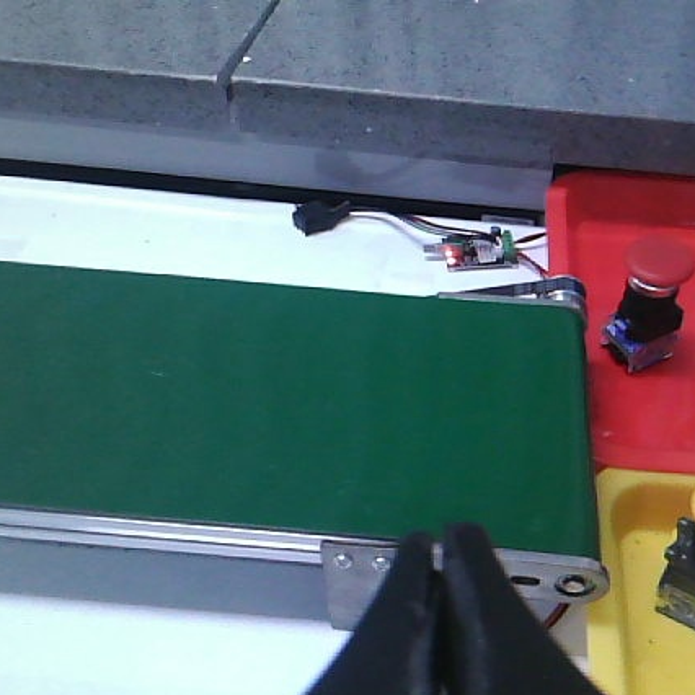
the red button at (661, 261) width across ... 0.034 m.
